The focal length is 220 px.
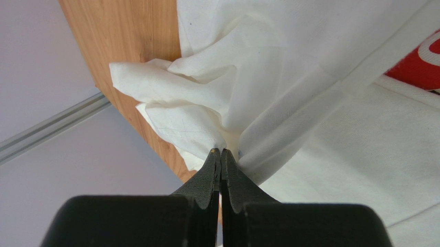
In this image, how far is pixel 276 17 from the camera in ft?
0.36

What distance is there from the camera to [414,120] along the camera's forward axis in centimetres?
9.4

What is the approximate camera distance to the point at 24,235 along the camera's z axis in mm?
429

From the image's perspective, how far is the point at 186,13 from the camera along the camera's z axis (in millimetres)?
151

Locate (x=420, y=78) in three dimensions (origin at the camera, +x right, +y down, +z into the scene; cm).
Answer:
(7.6, -1.8, 8.5)

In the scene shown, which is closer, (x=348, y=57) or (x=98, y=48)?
(x=348, y=57)

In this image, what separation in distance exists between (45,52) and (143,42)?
12.11 inches

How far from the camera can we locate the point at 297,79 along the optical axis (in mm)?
121

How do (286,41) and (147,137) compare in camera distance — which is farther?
(147,137)

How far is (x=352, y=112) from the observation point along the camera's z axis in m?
0.11

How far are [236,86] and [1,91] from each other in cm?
48.1

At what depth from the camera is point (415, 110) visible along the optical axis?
9.2 cm

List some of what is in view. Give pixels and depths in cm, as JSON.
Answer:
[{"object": "white t-shirt", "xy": [289, 103], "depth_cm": 12.3}]

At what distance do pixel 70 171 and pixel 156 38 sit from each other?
0.45 meters

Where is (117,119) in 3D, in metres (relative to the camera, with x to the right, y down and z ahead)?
(-0.278, -0.017, 0.587)

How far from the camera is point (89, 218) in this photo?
31 mm

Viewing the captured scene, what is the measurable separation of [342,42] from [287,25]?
1.12 inches

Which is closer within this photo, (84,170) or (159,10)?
(159,10)
